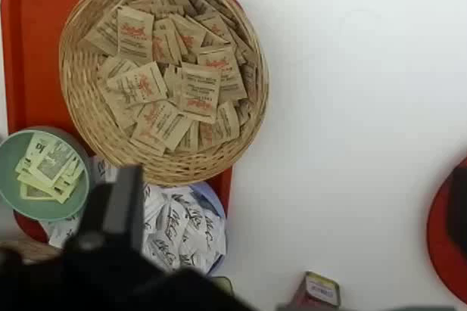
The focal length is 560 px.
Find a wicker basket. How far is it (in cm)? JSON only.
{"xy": [260, 89], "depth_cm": 55.7}
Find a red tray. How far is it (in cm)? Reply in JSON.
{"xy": [29, 35], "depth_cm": 67.2}
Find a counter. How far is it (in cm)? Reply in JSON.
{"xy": [347, 43], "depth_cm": 60.2}
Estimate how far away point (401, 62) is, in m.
0.597
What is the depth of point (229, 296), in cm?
9.2
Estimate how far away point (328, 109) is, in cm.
63.2
